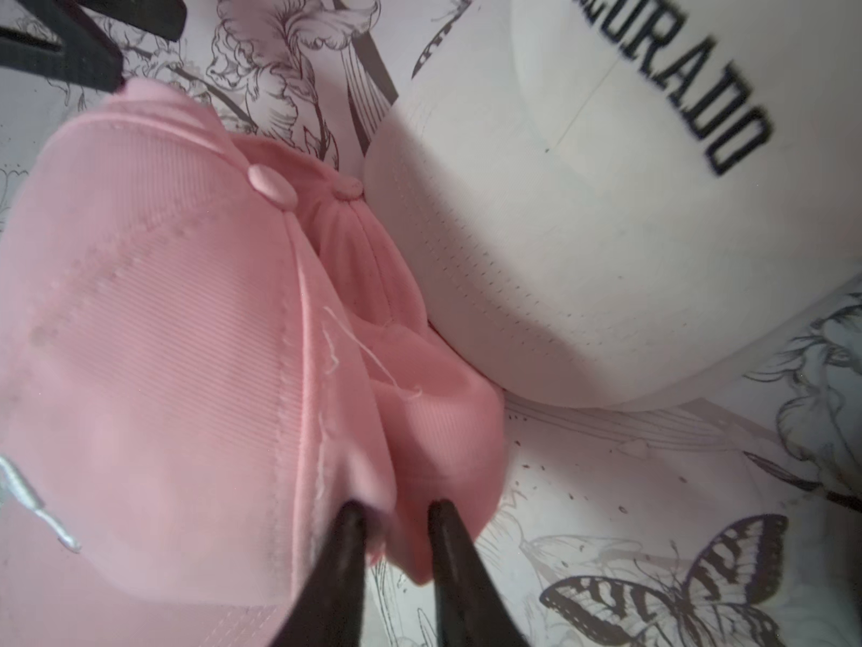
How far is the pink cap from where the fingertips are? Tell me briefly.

I'd put it at 5.6 cm.

